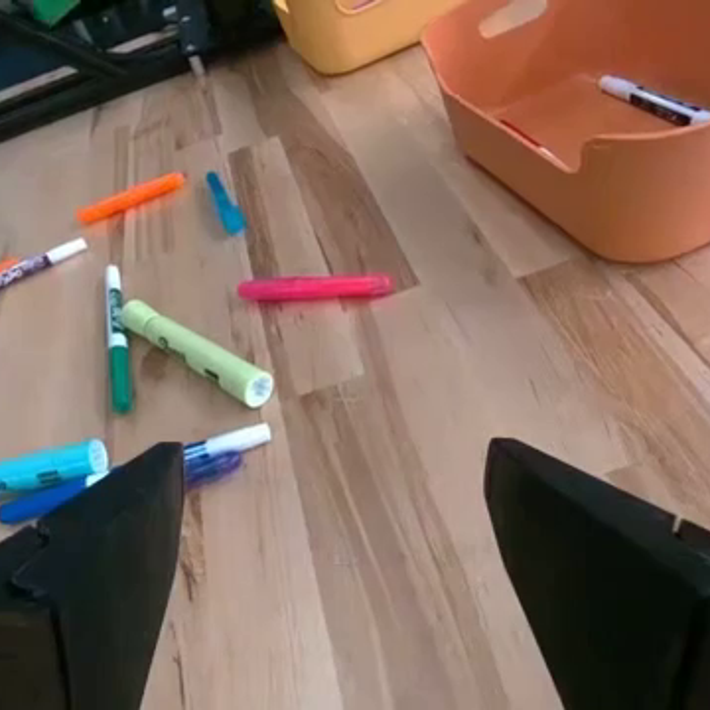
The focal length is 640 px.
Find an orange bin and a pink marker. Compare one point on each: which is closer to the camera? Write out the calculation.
Orange bin: at (649, 186), depth ~ 26.2 cm
Pink marker: at (302, 286), depth ~ 35.9 cm
Comparison: 26.2 < 35.9
Closer to the camera: orange bin
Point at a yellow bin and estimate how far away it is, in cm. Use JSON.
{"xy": [346, 32], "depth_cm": 52.7}
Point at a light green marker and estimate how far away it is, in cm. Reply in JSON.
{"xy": [241, 377], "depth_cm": 31.3}
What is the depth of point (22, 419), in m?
0.365
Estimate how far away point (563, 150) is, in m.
0.388
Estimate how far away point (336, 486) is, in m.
0.273
